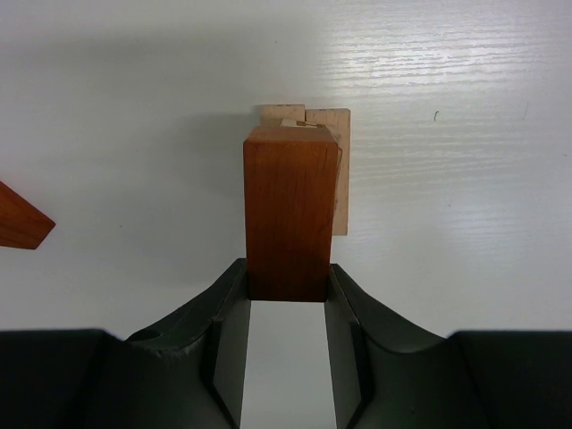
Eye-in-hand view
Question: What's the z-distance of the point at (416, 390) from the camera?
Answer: About 1.9 in from the camera.

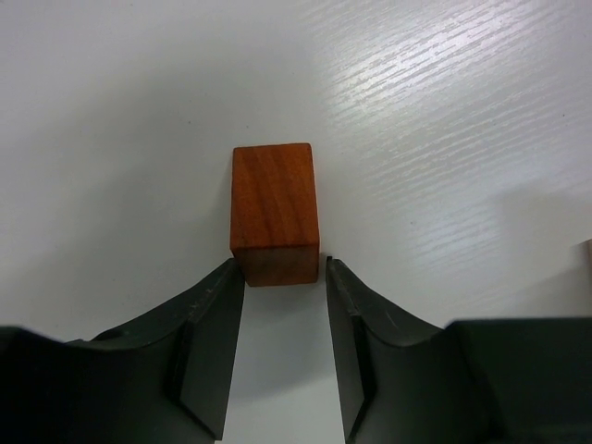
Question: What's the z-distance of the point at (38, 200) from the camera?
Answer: About 5.6 in from the camera.

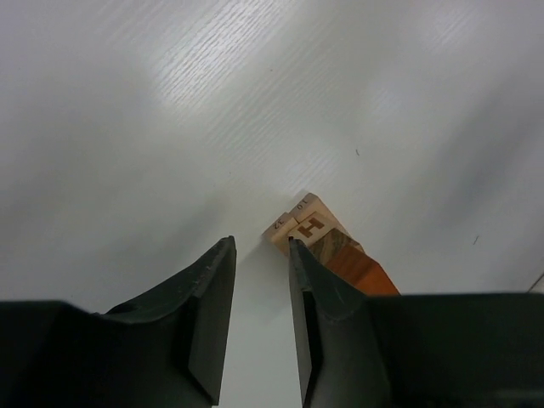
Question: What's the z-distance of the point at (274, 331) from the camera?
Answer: About 11.5 in from the camera.

